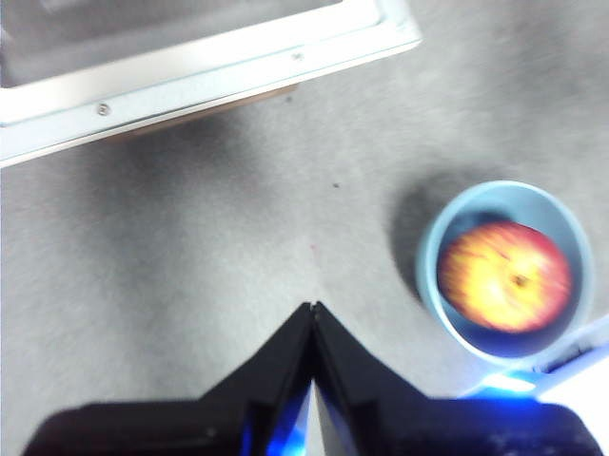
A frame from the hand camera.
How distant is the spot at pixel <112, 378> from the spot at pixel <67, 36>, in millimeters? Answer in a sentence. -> A string stretched from the spot at pixel <67, 36> to the spot at pixel <112, 378> would measure 226mm.
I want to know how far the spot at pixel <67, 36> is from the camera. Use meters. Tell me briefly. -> The spot at pixel <67, 36> is at a depth of 0.29m.
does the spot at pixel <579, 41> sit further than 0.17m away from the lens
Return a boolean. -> True
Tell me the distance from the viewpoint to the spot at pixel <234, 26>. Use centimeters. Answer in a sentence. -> The distance from the camera to the spot at pixel <234, 26> is 31cm.
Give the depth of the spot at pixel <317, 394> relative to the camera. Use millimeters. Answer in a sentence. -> Looking through the camera, the spot at pixel <317, 394> is about 116mm away.
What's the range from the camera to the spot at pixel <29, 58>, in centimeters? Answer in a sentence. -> In camera coordinates, the spot at pixel <29, 58> has a depth of 28cm.
